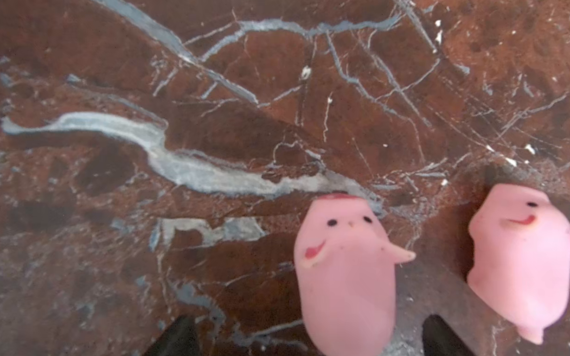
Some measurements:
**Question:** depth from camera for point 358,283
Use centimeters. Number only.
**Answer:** 9.0

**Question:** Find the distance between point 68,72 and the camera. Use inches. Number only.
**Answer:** 4.2

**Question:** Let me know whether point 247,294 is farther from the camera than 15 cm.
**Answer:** No.

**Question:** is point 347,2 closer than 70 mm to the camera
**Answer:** No.

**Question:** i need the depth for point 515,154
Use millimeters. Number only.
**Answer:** 125

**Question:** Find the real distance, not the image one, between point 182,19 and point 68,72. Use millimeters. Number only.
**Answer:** 39

